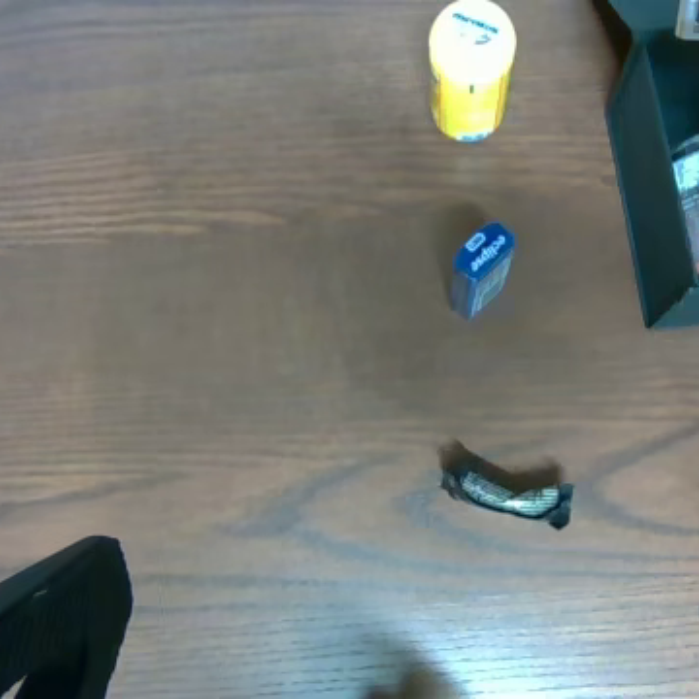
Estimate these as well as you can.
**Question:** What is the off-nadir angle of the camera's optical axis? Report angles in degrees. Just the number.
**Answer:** 18

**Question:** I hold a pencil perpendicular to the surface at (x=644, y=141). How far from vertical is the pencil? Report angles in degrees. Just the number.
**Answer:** 87

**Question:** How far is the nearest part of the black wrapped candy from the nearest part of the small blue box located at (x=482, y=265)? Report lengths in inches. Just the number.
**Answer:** 3.4

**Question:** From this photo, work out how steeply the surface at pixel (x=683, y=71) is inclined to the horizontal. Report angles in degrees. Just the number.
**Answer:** 87

